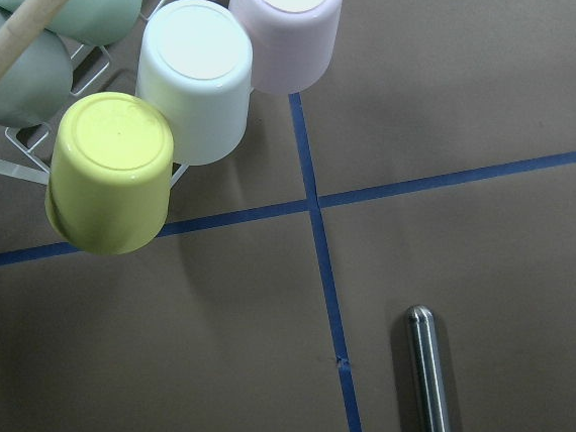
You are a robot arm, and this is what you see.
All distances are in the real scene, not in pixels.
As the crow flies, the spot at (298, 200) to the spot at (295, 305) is 87 mm.
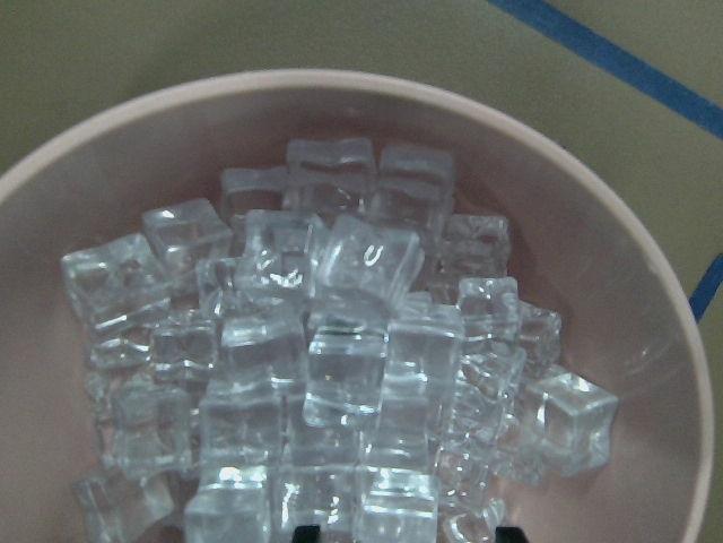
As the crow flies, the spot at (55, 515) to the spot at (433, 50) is 207 mm.
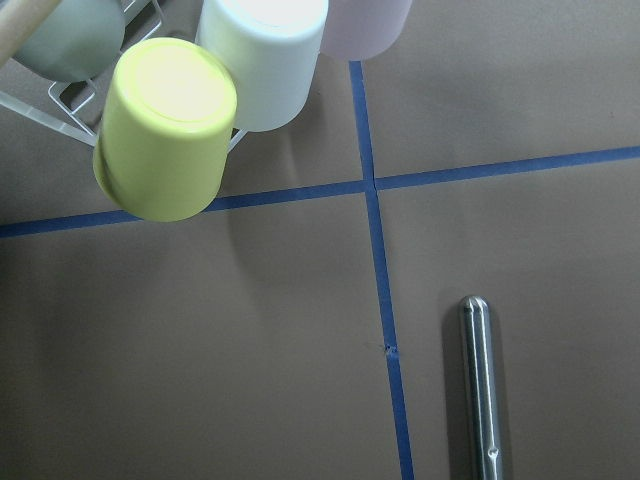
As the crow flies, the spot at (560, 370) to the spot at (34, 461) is 424 mm.
